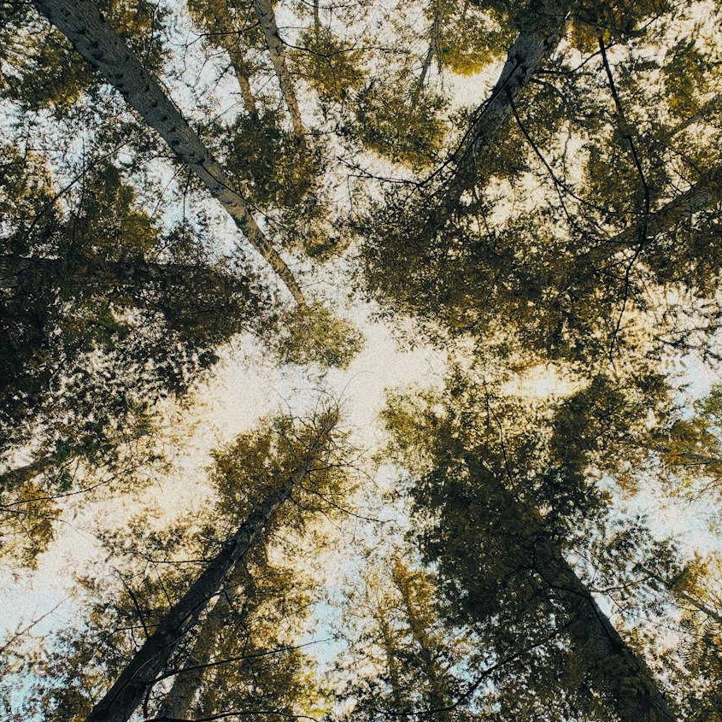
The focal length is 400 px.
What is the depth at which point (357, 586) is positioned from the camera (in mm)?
9005

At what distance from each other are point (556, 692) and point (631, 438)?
167 inches

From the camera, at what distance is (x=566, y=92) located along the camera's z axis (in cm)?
475

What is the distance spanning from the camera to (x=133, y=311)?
21.4 feet

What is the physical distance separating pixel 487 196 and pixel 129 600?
9542 mm

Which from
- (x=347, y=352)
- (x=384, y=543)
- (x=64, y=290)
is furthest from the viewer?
(x=347, y=352)

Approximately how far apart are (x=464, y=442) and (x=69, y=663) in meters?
7.11

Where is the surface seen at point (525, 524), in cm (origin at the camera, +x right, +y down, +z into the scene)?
(219, 217, 530)

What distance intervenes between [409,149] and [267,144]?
2.57 metres

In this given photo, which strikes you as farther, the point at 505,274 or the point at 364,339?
the point at 364,339

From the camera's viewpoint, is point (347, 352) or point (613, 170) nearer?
point (613, 170)

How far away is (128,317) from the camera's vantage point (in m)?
6.61

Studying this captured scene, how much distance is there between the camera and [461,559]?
5.71 meters

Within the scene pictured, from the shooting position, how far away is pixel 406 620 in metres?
7.68

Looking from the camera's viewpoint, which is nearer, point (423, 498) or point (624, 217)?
point (624, 217)

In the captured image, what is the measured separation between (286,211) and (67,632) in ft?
26.7

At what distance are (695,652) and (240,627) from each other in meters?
6.64

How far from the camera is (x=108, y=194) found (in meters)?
6.32

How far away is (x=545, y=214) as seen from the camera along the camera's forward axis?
5.31 m

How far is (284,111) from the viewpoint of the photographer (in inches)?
301

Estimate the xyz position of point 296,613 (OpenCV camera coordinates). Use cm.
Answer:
(-135, 529, 840)

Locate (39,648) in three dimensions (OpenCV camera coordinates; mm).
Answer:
(-5144, 4621, 6515)

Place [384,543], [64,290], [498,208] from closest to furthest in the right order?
[64,290]
[498,208]
[384,543]
